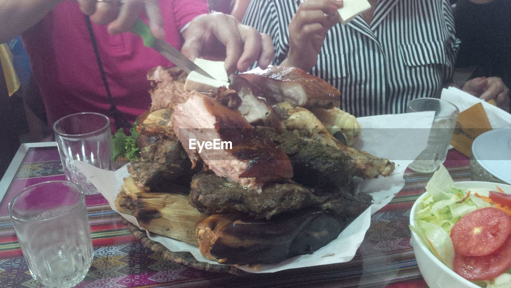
Query: How long is the burned corn husk at [266, 237] in reality in centimeters? Round it. Digits only.
Result: 15
Query: How big is the sliced meat at [272, 198] along its longest side in centimeters? Round it. Digits only.
Result: 20
Query: So how far away from us is the woven basket tray at [179, 255] in this picture in centimeters? Round it. Digits only.
Result: 44
Query: Judging from the image, how far is the white butcher paper at [381, 189] from the burned corn husk at [266, 237] in centimeters? Round it. Digits only.
Result: 22
